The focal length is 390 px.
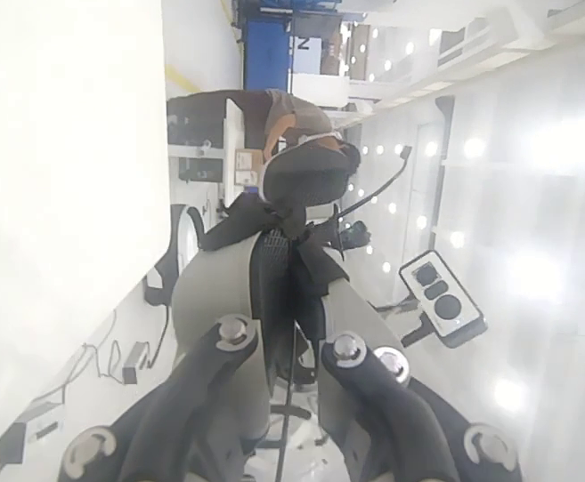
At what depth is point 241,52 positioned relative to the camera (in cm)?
640.9

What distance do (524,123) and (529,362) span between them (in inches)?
113.22

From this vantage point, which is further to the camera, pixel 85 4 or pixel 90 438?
pixel 85 4

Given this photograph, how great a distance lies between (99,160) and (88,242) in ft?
0.350

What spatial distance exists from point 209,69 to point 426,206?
154.50 inches

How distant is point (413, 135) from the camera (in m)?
6.917

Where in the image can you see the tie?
[405, 153]

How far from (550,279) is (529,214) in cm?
81.4

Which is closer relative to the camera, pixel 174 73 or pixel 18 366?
pixel 18 366

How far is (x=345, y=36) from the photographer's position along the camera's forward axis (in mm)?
6700

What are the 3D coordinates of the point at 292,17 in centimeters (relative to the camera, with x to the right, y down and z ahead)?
(0.8, -336.2, 602.6)

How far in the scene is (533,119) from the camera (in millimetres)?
4743

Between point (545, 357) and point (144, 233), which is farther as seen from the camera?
point (545, 357)

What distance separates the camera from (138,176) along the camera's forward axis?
2.158 ft

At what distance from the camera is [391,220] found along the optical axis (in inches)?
276.84

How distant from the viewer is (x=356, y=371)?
0.090 m

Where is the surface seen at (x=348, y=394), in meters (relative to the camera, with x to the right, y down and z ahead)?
(0.013, 0.034, 0.087)

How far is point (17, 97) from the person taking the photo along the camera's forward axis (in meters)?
0.351
